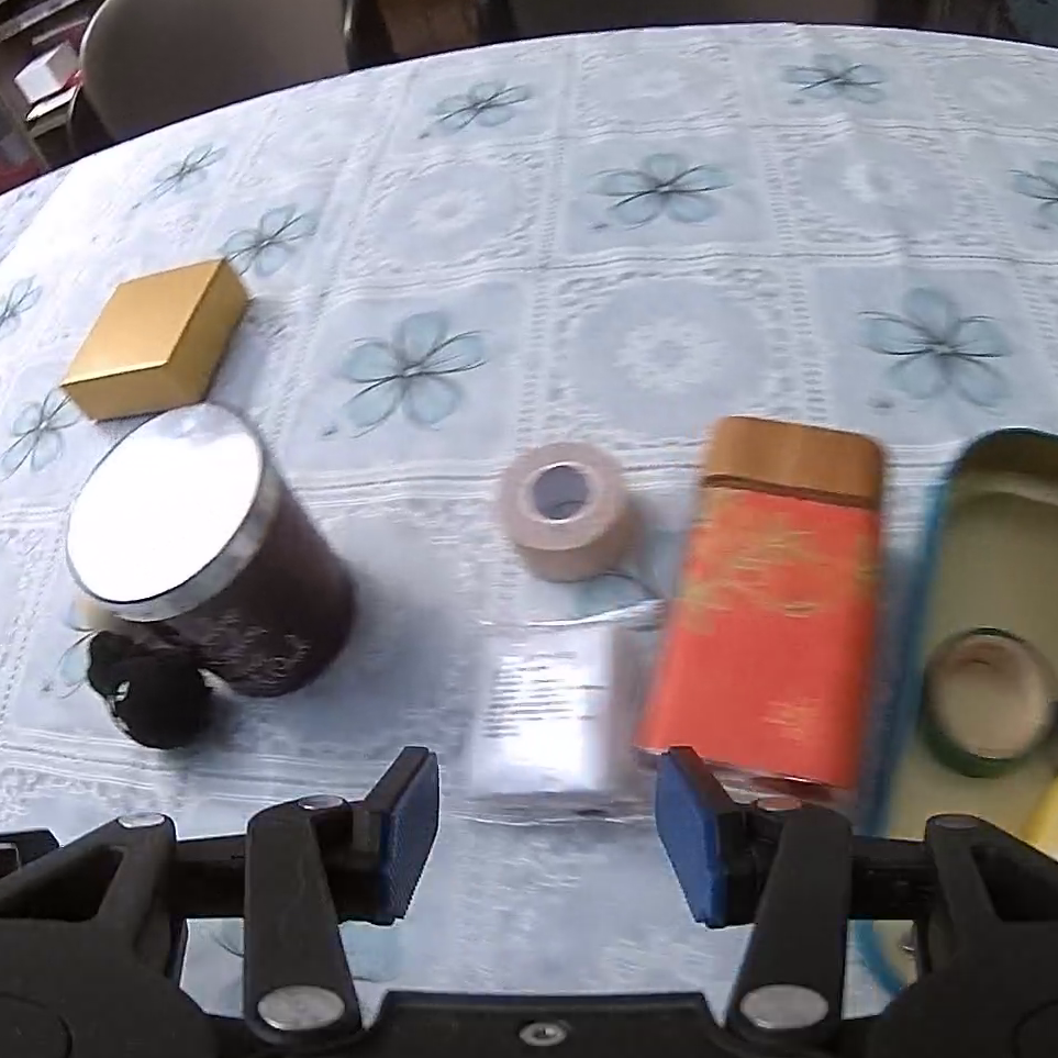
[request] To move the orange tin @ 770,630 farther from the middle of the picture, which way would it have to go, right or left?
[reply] Right
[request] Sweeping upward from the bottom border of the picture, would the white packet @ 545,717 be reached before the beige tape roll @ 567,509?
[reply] Yes
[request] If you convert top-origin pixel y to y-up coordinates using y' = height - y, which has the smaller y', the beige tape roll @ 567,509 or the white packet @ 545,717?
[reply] The white packet
